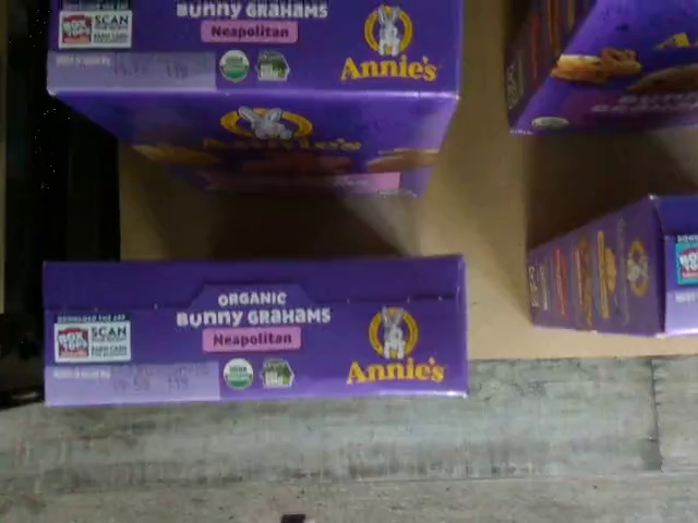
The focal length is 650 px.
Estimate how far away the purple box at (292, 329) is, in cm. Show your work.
Actual span ≈ 13.4 cm
Opposite edges: (46, 334), (465, 327)
Span in the image = √((465 − 46)² + (334 − 327)²) = 419 px
Depth = focal length × actual span ÷ span in the image = 650 × 13.4 ÷ 419 = 20.8 cm
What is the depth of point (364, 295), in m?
0.209
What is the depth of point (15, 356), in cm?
31.3
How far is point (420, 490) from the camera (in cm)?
46.9
